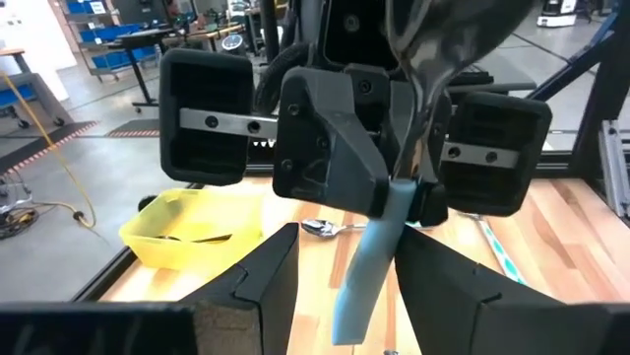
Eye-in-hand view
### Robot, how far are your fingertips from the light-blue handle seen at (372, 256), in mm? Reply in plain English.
The straight-line distance between the gripper tips and the light-blue handle seen at (372, 256) is 14 millimetres.

